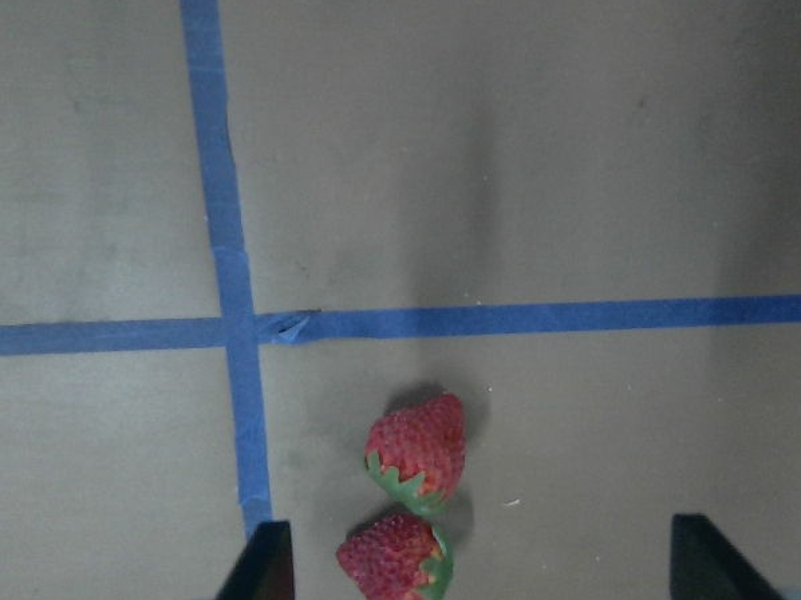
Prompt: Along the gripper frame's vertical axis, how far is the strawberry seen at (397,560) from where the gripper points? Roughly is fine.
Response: Down by 3 cm.

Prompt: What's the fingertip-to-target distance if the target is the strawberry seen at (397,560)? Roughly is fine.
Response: Approximately 5 cm.

